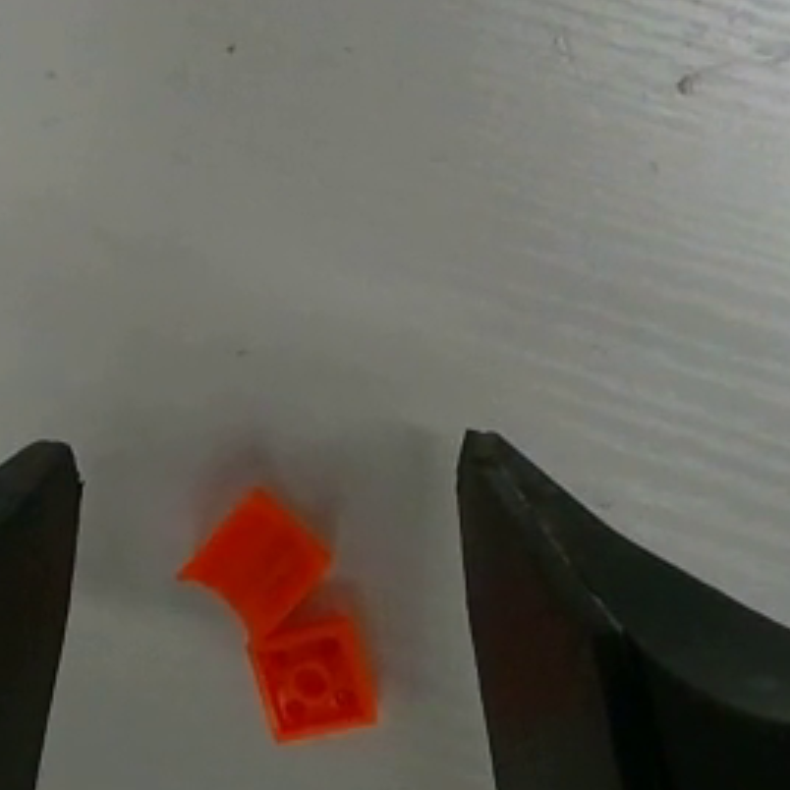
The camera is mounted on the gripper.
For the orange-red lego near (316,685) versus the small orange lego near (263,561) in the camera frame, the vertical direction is down.
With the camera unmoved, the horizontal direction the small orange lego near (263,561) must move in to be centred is right.
